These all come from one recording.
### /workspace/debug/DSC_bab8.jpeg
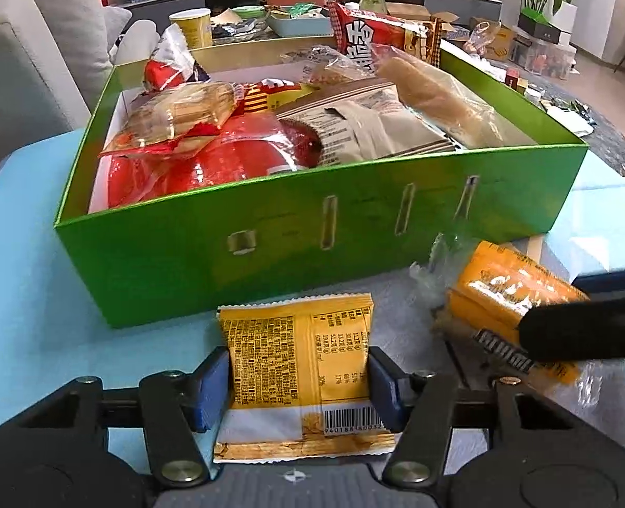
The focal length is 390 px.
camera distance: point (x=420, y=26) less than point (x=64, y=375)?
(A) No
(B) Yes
(A) No
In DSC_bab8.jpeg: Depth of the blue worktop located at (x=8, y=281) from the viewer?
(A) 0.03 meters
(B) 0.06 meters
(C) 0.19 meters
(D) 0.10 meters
(C) 0.19 meters
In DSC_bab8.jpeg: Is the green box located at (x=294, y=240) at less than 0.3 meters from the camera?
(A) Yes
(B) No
(A) Yes
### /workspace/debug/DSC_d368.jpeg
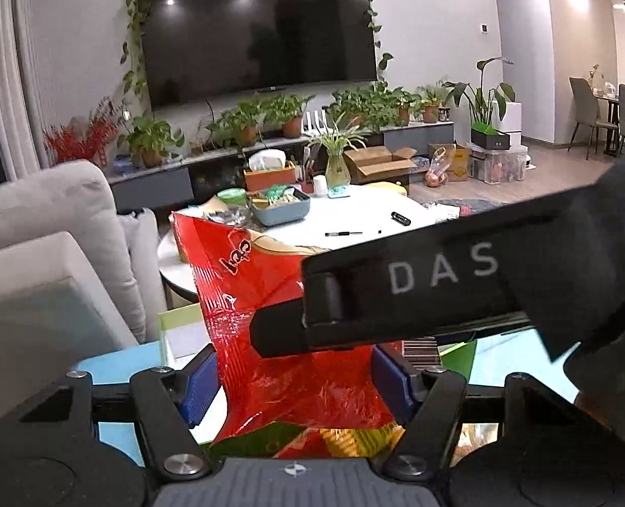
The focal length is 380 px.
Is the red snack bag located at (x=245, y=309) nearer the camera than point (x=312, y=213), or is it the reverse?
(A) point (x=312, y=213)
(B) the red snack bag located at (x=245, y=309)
(B) the red snack bag located at (x=245, y=309)
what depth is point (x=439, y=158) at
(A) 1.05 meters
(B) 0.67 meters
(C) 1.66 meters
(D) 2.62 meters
(D) 2.62 meters
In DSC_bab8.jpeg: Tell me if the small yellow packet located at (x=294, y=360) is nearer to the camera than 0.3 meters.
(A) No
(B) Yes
(B) Yes
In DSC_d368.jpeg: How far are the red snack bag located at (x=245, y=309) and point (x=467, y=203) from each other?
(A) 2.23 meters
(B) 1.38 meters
(B) 1.38 meters
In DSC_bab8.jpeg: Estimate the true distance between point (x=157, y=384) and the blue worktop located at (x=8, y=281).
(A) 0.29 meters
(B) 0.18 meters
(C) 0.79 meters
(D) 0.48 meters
(B) 0.18 meters
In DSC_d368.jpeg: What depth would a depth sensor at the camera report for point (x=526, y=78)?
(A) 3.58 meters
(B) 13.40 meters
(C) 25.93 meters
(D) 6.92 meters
(A) 3.58 meters
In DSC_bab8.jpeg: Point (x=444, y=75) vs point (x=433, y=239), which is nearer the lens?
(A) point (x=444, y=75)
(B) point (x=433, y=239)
(B) point (x=433, y=239)
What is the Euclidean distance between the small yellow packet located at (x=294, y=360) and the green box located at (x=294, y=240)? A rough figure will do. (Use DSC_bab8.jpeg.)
0.05 meters
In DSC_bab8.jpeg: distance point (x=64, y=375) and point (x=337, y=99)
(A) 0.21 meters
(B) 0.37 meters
(A) 0.21 meters
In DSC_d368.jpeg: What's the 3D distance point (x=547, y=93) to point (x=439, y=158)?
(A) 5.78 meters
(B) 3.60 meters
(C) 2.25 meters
(C) 2.25 meters
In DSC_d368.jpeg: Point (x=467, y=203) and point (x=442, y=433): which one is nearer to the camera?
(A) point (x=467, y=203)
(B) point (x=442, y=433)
(B) point (x=442, y=433)
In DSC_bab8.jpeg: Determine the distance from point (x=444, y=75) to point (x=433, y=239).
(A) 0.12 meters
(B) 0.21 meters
(A) 0.12 meters
